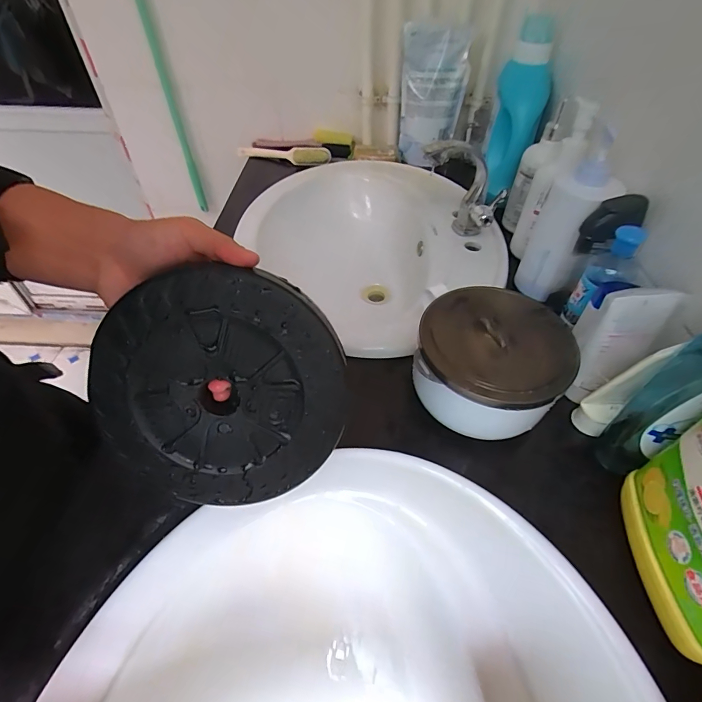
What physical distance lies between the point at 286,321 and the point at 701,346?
32.7 cm

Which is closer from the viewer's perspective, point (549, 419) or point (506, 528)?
point (506, 528)

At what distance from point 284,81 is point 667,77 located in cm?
83.7

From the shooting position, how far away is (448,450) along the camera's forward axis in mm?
431

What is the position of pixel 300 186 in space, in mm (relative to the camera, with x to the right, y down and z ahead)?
(-106, -347, 839)

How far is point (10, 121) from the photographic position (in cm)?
111.9

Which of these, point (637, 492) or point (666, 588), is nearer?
point (666, 588)

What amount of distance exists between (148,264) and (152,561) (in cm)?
25.7

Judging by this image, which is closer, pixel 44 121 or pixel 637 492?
pixel 637 492

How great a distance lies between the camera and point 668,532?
30.3cm

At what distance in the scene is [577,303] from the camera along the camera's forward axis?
0.463 meters

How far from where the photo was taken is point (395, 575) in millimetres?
358

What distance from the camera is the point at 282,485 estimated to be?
0.309 metres

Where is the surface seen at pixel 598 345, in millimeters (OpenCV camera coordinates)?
(249, -5, 399)

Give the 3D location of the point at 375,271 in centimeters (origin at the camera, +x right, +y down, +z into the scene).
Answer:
(5.0, -16.0, 80.3)

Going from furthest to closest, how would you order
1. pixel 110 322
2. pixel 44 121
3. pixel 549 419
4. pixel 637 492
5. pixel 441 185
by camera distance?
pixel 44 121, pixel 441 185, pixel 549 419, pixel 637 492, pixel 110 322

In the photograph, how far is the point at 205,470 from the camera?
303 mm

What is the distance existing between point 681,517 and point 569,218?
0.331 metres

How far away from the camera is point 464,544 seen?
0.349 meters

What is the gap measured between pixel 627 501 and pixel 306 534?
0.293 m

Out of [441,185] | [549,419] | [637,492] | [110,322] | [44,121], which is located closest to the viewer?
[110,322]

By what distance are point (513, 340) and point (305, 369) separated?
0.733 feet

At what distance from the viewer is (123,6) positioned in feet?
2.635
